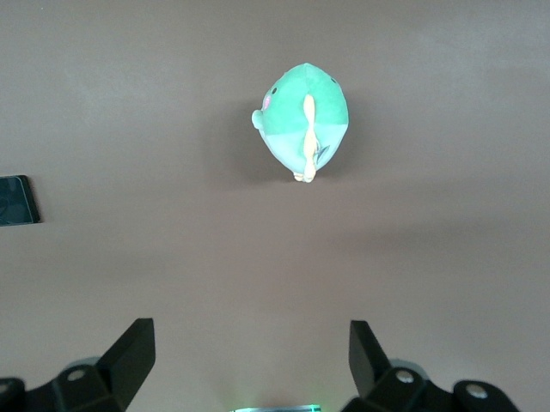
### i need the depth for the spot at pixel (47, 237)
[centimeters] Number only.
59.0

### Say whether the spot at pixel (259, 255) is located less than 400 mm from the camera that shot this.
nope

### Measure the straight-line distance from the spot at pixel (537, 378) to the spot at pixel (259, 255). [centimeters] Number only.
61.7

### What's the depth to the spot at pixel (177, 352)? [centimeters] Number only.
64.9

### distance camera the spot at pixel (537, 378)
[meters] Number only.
0.665

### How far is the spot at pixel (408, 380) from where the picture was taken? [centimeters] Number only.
10.1

